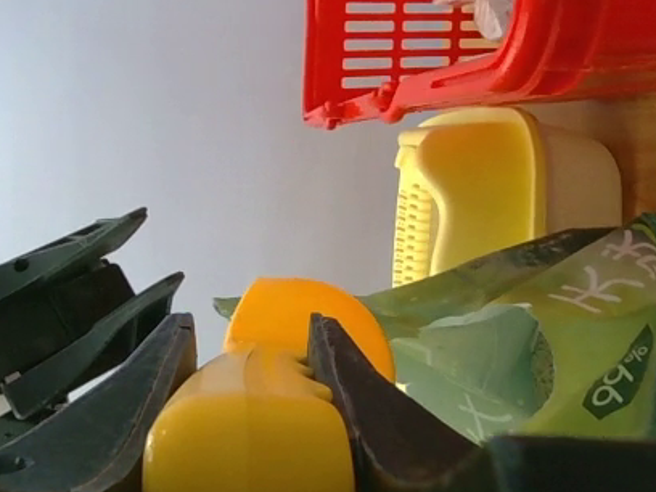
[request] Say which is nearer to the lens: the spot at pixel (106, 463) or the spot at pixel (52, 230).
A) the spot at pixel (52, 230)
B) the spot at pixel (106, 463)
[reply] B
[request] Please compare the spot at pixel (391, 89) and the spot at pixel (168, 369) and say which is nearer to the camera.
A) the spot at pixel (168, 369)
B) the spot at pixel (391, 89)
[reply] A
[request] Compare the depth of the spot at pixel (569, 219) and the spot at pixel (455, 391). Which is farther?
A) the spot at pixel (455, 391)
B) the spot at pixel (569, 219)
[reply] B
